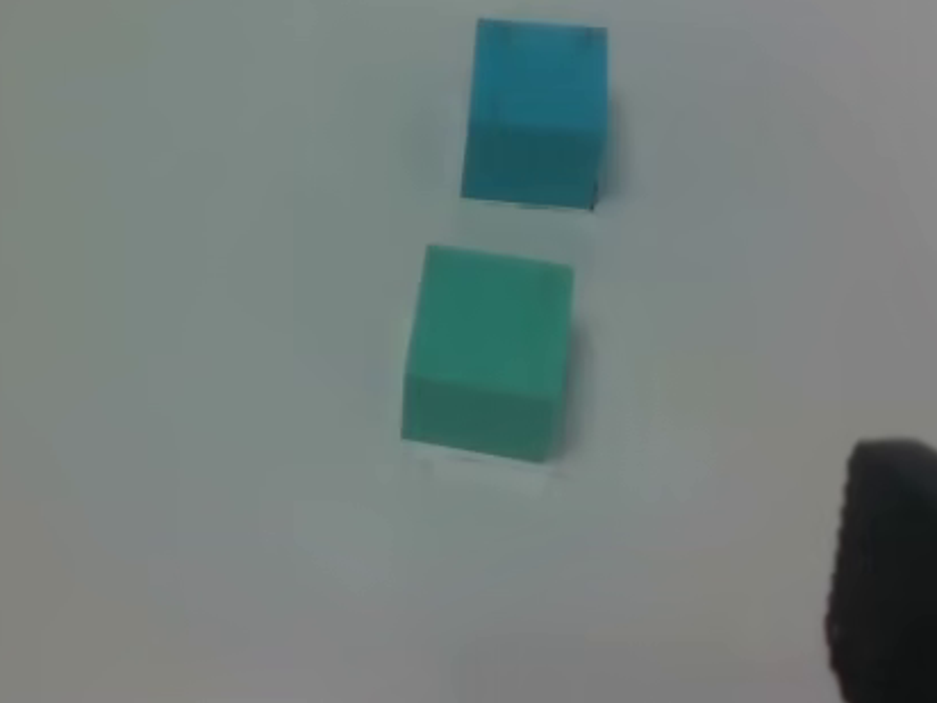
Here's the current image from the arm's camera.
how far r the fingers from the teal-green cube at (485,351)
0.243 meters
